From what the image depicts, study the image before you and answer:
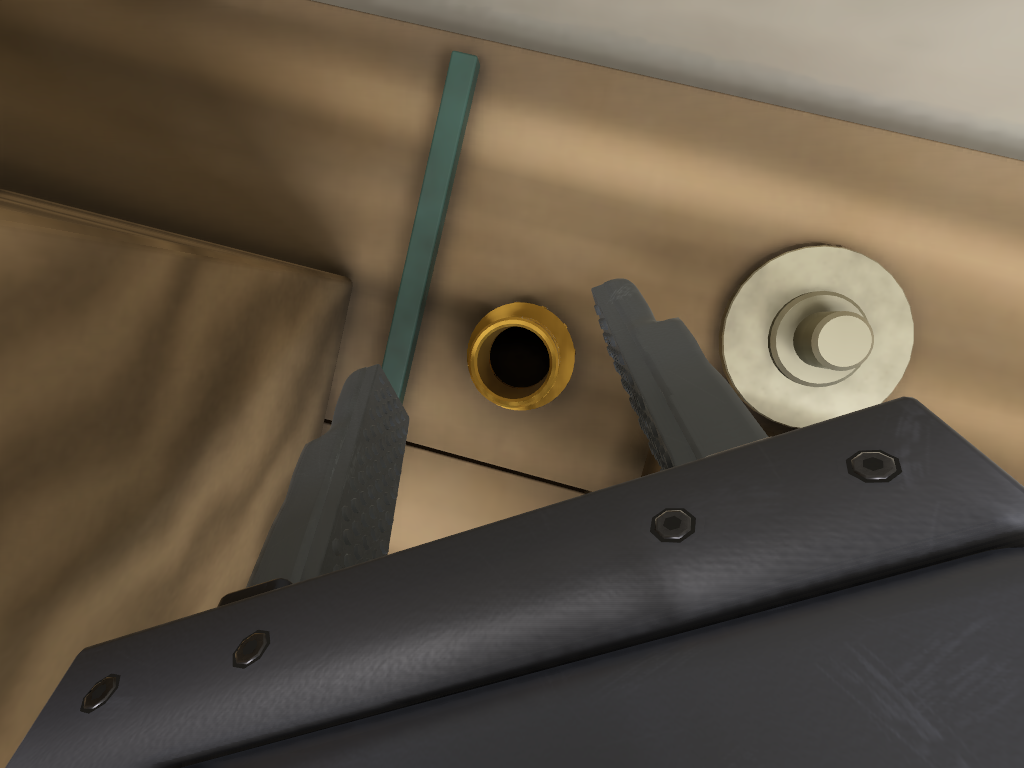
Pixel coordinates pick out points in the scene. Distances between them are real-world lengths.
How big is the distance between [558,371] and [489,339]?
0.085 ft

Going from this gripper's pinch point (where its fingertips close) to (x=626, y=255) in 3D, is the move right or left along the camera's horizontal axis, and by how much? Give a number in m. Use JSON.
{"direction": "right", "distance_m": 0.049}

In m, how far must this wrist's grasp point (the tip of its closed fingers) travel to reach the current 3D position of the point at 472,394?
0.08

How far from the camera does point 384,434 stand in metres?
0.14

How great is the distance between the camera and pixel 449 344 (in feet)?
0.75

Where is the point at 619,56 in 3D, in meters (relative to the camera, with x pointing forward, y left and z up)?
(0.225, -0.042, 0.129)

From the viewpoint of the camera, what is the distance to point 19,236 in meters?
0.09

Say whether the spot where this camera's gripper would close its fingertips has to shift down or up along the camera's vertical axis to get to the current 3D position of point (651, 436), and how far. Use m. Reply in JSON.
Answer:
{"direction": "down", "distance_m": 0.017}

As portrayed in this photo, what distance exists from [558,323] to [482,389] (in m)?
0.04

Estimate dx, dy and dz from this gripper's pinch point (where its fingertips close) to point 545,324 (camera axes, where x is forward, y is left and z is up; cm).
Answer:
(5.3, -1.7, 1.4)

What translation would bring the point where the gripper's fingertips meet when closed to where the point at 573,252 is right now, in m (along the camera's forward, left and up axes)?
(0.065, -0.028, 0.043)

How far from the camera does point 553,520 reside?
0.07 meters

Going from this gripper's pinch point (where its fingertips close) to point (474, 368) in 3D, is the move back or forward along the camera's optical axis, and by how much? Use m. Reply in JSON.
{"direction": "forward", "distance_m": 0.027}

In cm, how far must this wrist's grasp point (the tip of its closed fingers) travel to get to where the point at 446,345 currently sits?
7.7

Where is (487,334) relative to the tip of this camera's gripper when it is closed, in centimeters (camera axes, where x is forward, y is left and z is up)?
(2.6, 0.3, 0.8)

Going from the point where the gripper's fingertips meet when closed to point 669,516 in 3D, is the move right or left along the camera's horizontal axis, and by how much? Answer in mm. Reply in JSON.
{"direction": "right", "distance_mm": 21}

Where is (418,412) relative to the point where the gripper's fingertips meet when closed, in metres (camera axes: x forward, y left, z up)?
(0.078, 0.034, -0.019)

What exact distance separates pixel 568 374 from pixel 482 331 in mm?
44

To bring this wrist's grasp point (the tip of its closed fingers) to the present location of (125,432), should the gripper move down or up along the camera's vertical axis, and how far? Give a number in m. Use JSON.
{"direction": "down", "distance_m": 0.018}

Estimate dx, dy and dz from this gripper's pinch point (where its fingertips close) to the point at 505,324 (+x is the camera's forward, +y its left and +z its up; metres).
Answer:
(0.025, -0.003, 0.011)
